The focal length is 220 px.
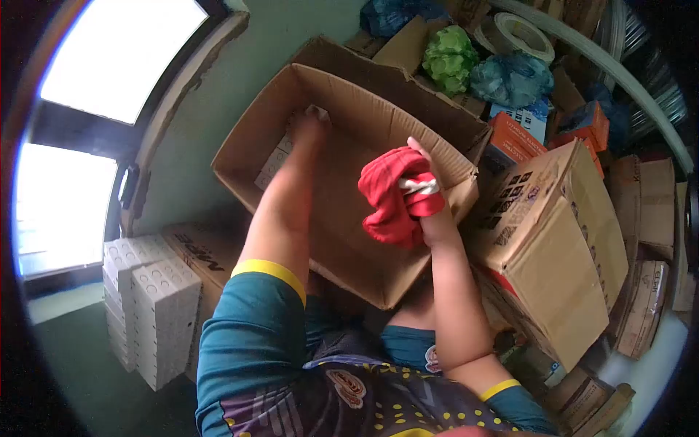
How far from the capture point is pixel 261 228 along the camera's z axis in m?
0.28

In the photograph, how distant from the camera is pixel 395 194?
0.28 meters

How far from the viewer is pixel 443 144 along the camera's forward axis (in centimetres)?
37.8

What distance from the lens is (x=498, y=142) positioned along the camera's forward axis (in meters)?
0.51

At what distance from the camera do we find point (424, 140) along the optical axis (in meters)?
0.41

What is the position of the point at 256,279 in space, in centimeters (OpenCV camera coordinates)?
(-11.1, 5.8, 21.5)

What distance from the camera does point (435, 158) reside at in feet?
1.42

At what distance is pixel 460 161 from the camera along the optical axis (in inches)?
14.81

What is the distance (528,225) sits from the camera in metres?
0.28

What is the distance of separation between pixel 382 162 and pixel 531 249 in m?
0.25

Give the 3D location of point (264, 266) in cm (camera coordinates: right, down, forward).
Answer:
(-10.8, 4.7, 23.1)

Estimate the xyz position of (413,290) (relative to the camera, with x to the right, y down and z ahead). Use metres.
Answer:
(0.119, 0.149, 0.485)

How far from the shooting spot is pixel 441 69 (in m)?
0.61
